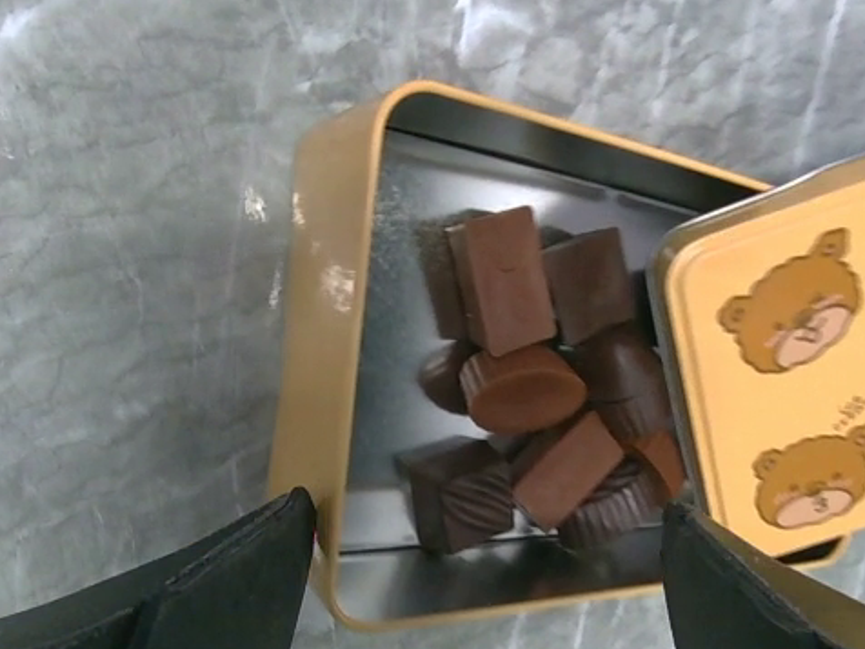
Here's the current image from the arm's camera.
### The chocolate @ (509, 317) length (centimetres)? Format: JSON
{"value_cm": 3.5}

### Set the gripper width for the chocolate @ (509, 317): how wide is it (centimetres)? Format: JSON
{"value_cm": 2.2}

